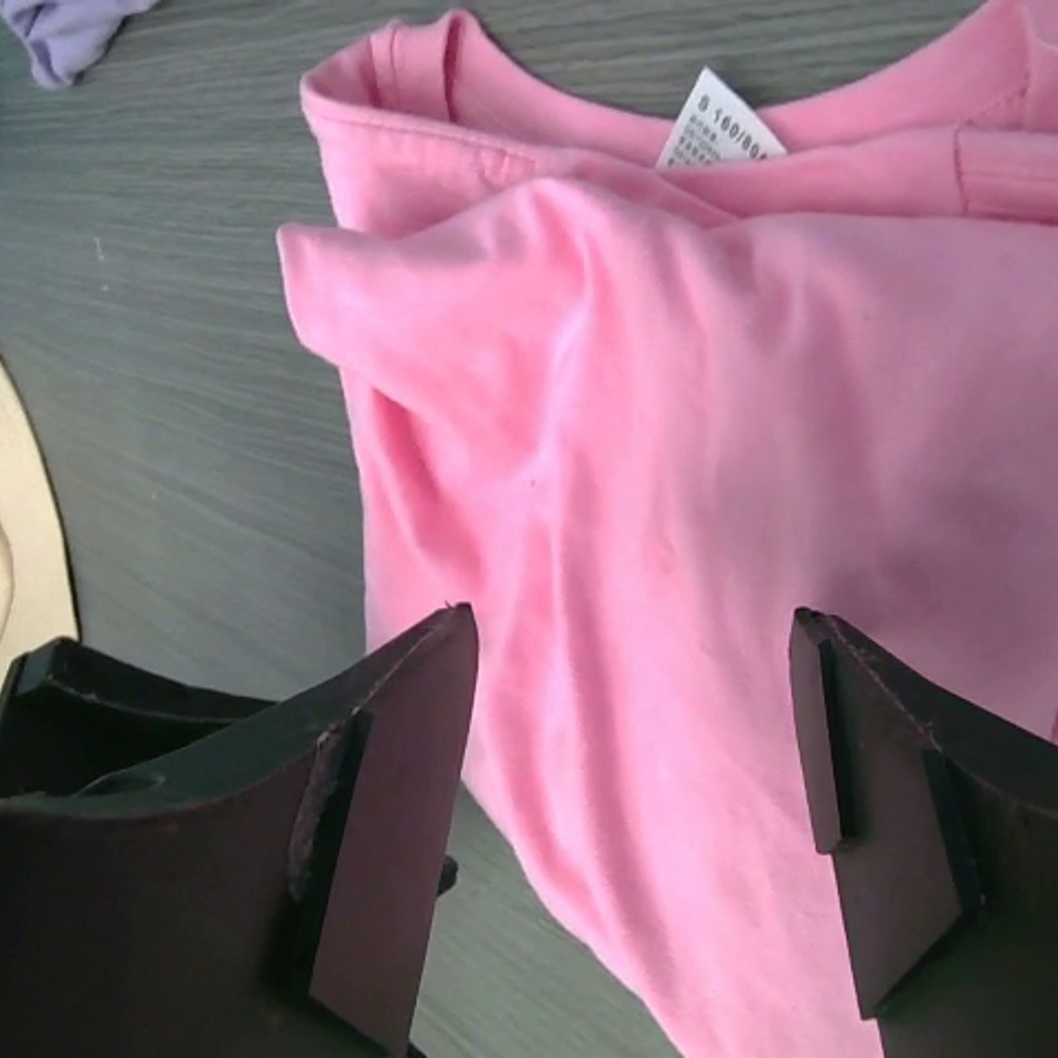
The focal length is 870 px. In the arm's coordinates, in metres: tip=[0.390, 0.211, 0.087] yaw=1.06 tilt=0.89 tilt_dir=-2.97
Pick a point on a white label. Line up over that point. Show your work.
White label: pixel (717, 126)
Going straight down, the gripper lands at: (713, 598)
Error right in the picture: about -0.024 m
Error up in the picture: about 0.094 m
Picture right, in the arm's axes = (cos(yaw), sin(yaw)) = (cos(1.06), sin(1.06)) = (0.489, 0.872)
Picture up, in the arm's axes = (-sin(yaw), cos(yaw)) = (-0.872, 0.489)
Move = error right * picture right + error up * picture up = -0.024 * (0.489, 0.872) + 0.094 * (-0.872, 0.489) = (-0.094, 0.025) m
Target = tip + move = (0.390, 0.211) + (-0.094, 0.025) = (0.296, 0.236) m
Length of the move = sqrt((-0.094)^2 + 0.025^2) = 0.097 m
Lined up to begin with (within 0.02 m)? 0.097 >= 0.02, so no
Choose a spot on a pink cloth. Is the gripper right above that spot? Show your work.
Pink cloth: pixel (977, 375)
Going straight down, the gripper lands at: (713, 598)
Error right in the picture: about 0.046 m
Error up in the picture: about 0.044 m
Picture right, in the arm's axes = (cos(yaw), sin(yaw)) = (cos(1.06), sin(1.06)) = (0.489, 0.872)
Picture up, in the arm's axes = (-sin(yaw), cos(yaw)) = (-0.872, 0.489)
Move = error right * picture right + error up * picture up = 0.046 * (0.489, 0.872) + 0.044 * (-0.872, 0.489) = (-0.016, 0.062) m
Target = tip + move = (0.390, 0.211) + (-0.016, 0.062) = (0.374, 0.273) m
Length of the move = sqrt((-0.016)^2 + 0.062^2) = 0.064 m
Lined up (within 0.02 m)? 0.064 >= 0.02, so no
